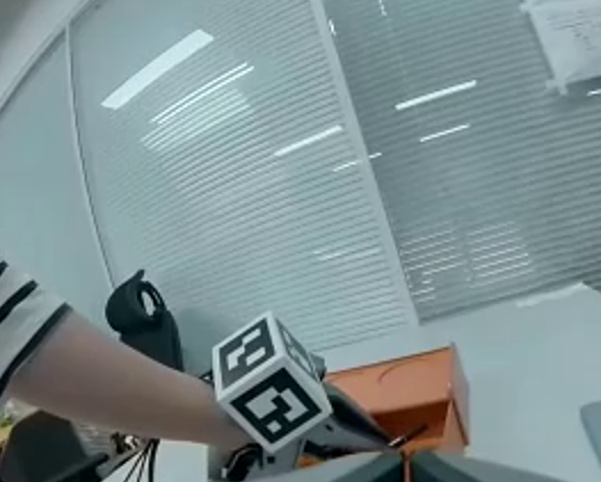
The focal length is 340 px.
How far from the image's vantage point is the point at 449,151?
82.1 cm

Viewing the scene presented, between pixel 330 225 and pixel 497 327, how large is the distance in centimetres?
52.4

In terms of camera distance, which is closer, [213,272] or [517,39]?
[517,39]

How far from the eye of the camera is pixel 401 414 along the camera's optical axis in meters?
0.357

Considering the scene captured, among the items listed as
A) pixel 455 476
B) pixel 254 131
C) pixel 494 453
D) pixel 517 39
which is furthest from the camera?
pixel 254 131

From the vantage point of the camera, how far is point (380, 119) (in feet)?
2.930

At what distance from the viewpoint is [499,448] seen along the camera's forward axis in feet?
0.948

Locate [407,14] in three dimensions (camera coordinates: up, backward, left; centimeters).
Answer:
(62.9, -83.9, -25.7)

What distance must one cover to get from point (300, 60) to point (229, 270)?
2.192ft

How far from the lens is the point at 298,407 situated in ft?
0.827

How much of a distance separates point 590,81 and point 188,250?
130.3 cm

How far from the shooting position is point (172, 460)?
0.598m

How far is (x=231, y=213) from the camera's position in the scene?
3.643 ft

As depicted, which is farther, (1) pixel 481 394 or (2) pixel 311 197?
(2) pixel 311 197

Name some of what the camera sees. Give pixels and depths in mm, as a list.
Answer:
- box [401,391]: 391 mm

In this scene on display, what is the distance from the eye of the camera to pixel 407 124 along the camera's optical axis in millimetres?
862

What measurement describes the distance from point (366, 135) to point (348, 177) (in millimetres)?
122

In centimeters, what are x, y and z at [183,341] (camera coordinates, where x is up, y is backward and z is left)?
(-35.5, -126.0, 43.6)
